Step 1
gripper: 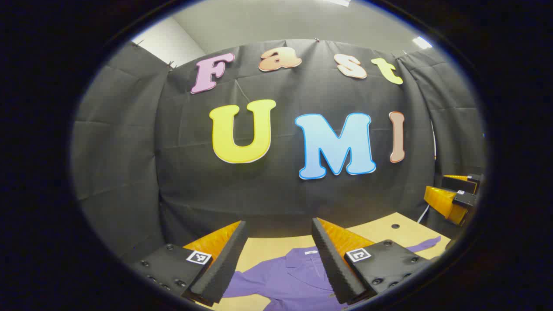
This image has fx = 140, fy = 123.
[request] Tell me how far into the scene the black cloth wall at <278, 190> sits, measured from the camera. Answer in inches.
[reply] about 25.5 inches
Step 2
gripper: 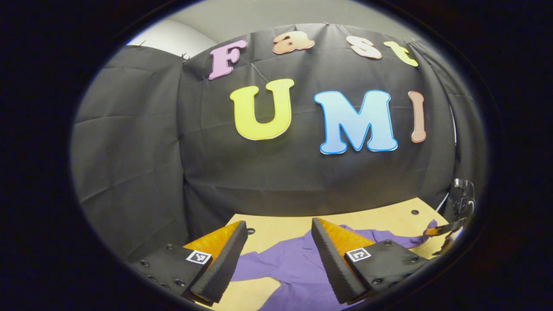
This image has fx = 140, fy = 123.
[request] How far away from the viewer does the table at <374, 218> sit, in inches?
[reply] about 19.8 inches
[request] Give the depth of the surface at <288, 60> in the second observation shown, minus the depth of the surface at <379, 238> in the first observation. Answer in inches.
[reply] 8.6 inches
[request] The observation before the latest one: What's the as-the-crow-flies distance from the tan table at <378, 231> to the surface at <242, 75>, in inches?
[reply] about 52.0 inches
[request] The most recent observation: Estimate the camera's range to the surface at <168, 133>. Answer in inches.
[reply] about 32.2 inches
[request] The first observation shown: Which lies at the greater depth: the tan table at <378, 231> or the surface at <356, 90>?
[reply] the surface at <356, 90>
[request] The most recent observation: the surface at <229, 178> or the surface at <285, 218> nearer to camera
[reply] the surface at <285, 218>
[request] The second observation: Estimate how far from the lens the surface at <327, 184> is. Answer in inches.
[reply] about 24.7 inches
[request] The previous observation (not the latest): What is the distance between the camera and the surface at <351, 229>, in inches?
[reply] about 23.2 inches
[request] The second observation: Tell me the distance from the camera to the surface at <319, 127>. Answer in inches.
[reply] about 24.5 inches
